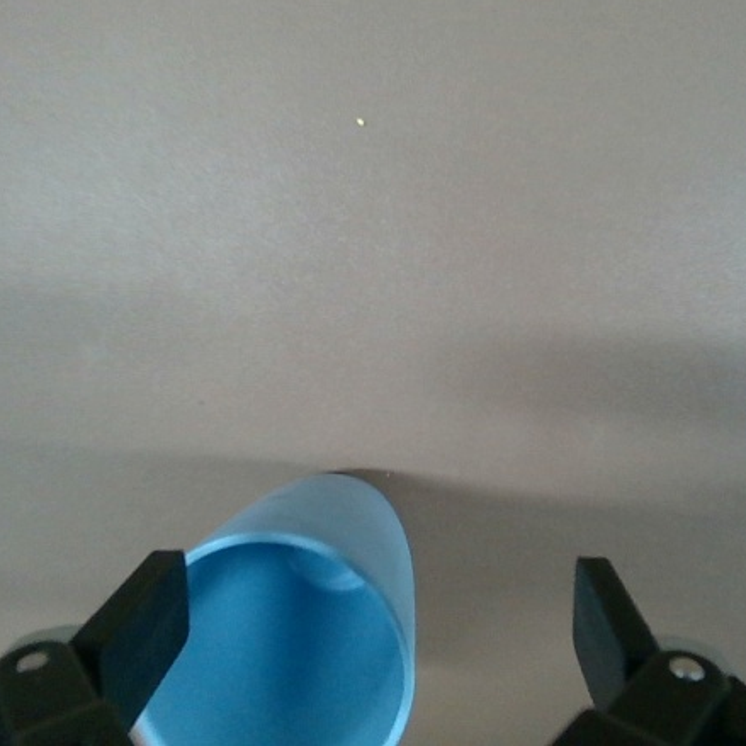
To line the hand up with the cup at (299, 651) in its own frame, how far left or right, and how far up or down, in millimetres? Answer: The gripper should go 35 millimetres to the left and 55 millimetres down.
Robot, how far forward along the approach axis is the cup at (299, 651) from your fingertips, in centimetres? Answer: The cup at (299, 651): 6.9 centimetres.
